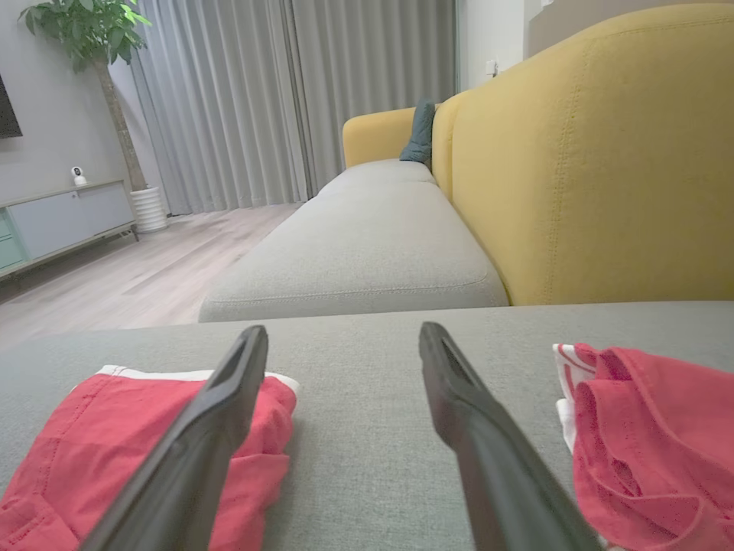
Give the depth of the spot at 124,172 relative to the camera. [metres]
=> 3.27
Estimate depth: the spot at 660,229. [metres]
=> 0.50
Which has the larger distance to the camera, the spot at 188,145 or the spot at 540,422?
=> spot at 188,145
Which has the larger depth value, the spot at 35,207 or the spot at 703,197?
=> spot at 35,207
